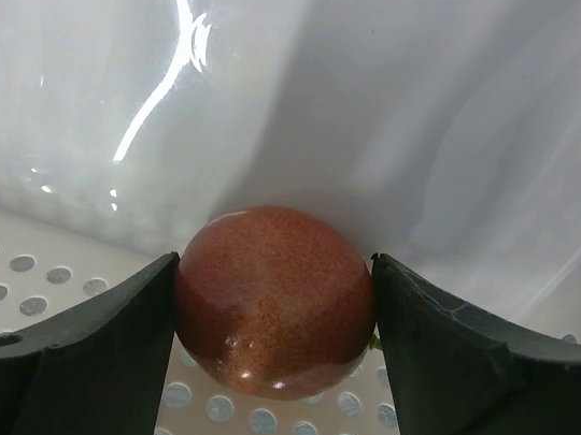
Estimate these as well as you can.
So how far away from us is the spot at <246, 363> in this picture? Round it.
11 centimetres

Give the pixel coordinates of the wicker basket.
can't see any wicker basket

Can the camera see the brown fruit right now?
yes

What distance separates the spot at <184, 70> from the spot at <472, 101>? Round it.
9 centimetres

